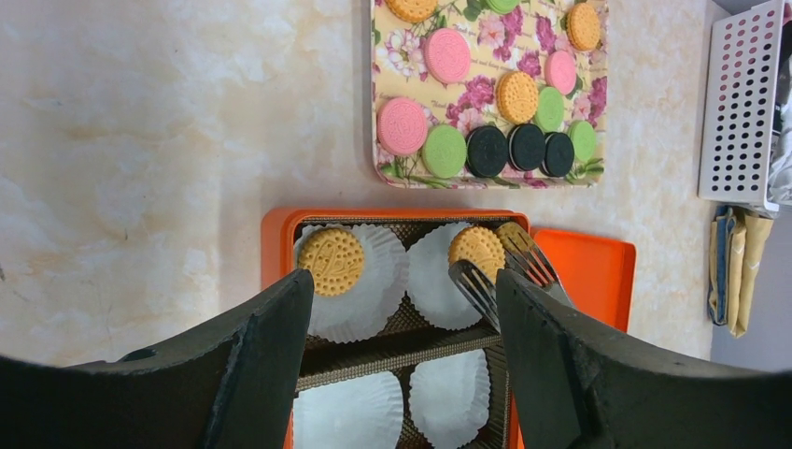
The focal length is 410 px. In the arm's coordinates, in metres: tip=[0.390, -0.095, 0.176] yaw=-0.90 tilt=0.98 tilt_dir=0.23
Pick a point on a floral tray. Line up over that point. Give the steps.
Floral tray: pixel (513, 39)
Going straight down, the gripper lands at: (280, 248)
Offset right in the image: about 0.215 m
Offset up in the image: about 0.191 m
Image right, in the arm's axes = (cos(yaw), sin(yaw)) = (cos(-0.90), sin(-0.90)) = (0.622, -0.783)
Image up, in the arm's axes = (-sin(yaw), cos(yaw)) = (0.783, 0.622)
Move = offset right * image right + offset up * image up = 0.215 * (0.622, -0.783) + 0.191 * (0.783, 0.622) = (0.283, -0.050) m
New position = tip + move = (0.390, -0.095) + (0.283, -0.050) = (0.673, -0.145) m
Length of the move = sqrt(0.283^2 + (-0.050)^2) = 0.287 m
Lined up before moving (within 0.02 m)? 0.287 >= 0.02, so no
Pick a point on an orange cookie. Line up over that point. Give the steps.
Orange cookie: pixel (518, 93)
Going straight down, the gripper lands at: (280, 248)
Offset right in the image: about 0.213 m
Offset up in the image: about 0.137 m
Image right, in the arm's axes = (cos(yaw), sin(yaw)) = (cos(-0.90), sin(-0.90)) = (0.622, -0.783)
Image up, in the arm's axes = (-sin(yaw), cos(yaw)) = (0.783, 0.622)
Move = offset right * image right + offset up * image up = 0.213 * (0.622, -0.783) + 0.137 * (0.783, 0.622) = (0.240, -0.082) m
New position = tip + move = (0.390, -0.095) + (0.240, -0.082) = (0.630, -0.177) m
Length of the move = sqrt(0.240^2 + (-0.082)^2) = 0.254 m
Lined up before moving (within 0.02 m)? 0.254 >= 0.02, so no
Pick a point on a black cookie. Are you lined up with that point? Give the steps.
Black cookie: pixel (487, 145)
Going straight down, the gripper lands at: (280, 248)
Offset right in the image: about 0.177 m
Offset up in the image: about 0.086 m
Image right, in the arm's axes = (cos(yaw), sin(yaw)) = (cos(-0.90), sin(-0.90)) = (0.622, -0.783)
Image up, in the arm's axes = (-sin(yaw), cos(yaw)) = (0.783, 0.622)
Move = offset right * image right + offset up * image up = 0.177 * (0.622, -0.783) + 0.086 * (0.783, 0.622) = (0.177, -0.085) m
New position = tip + move = (0.390, -0.095) + (0.177, -0.085) = (0.567, -0.180) m
Length of the move = sqrt(0.177^2 + (-0.085)^2) = 0.196 m
Lined up (within 0.02 m)? 0.196 >= 0.02, so no
